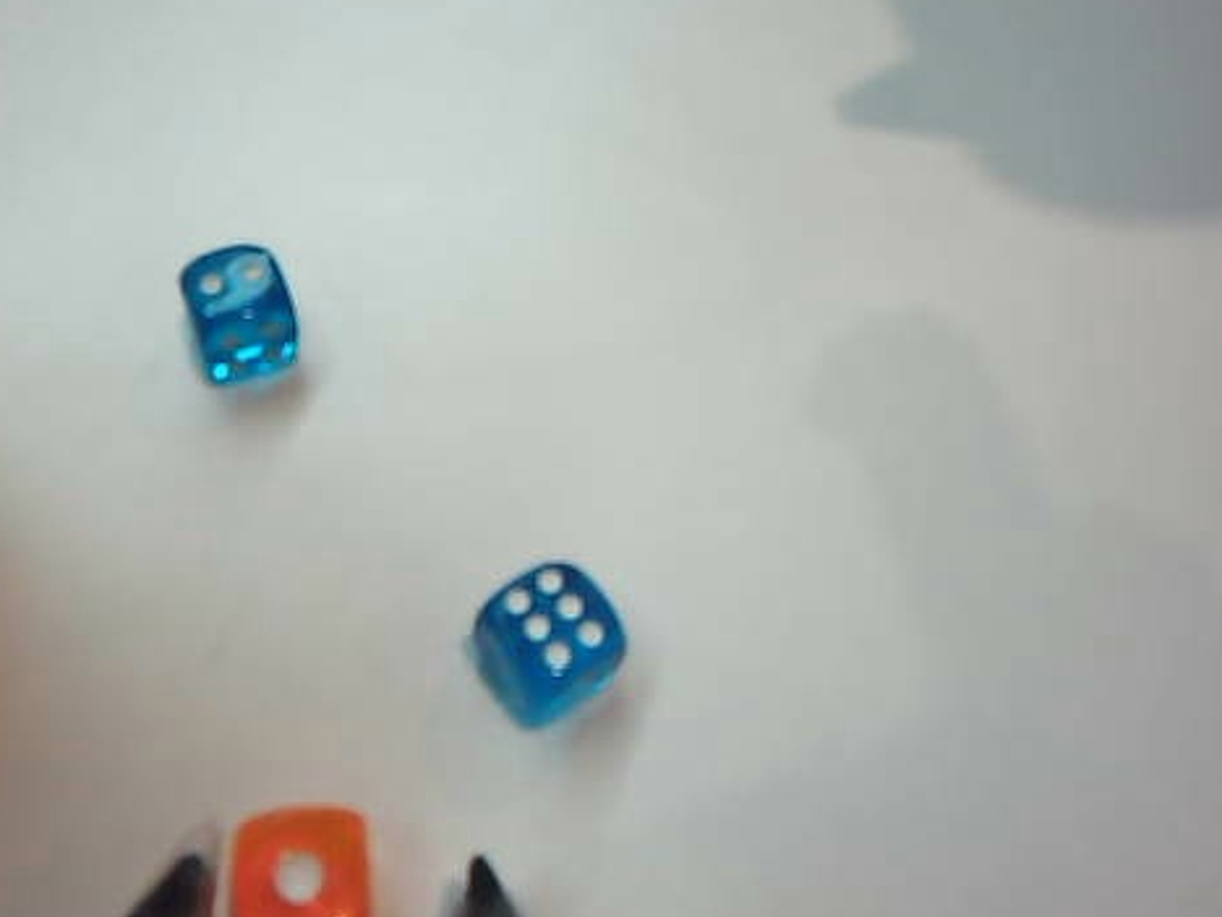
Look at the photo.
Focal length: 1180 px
Euclidean the orange die at 301,889–the blue die at 549,646 = 3 cm.
depth at the blue die at 549,646 = 11 cm.
